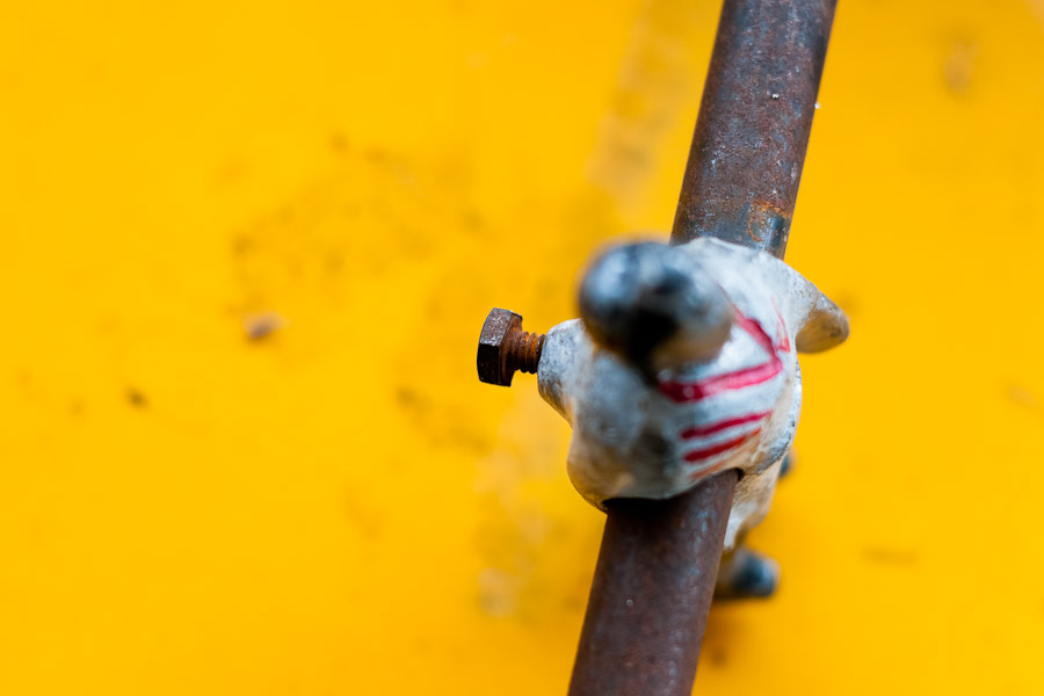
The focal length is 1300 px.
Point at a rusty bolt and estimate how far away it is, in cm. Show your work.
Pixel: (507, 348)
Opposite edges: (500, 385), (513, 312)
Size in pixels = √((513 − 500)² + (385 − 312)²) = 74 px
Physical size ≈ 1.0 cm
Depth = focal length × physical size / size in pixels = 1300 × 1.0 / 74 = 17.6 cm
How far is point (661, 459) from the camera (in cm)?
15.3
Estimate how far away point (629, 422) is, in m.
0.150
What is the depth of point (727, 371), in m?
0.151
